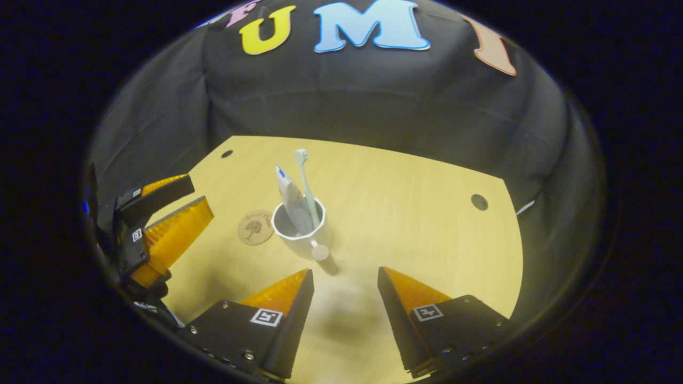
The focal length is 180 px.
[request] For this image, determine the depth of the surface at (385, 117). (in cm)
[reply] Roughly 46.3 centimeters.
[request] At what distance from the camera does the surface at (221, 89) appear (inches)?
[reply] I'd estimate 20.2 inches.
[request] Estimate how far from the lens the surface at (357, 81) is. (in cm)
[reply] About 39.8 centimeters from the camera.
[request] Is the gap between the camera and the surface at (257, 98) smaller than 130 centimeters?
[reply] yep
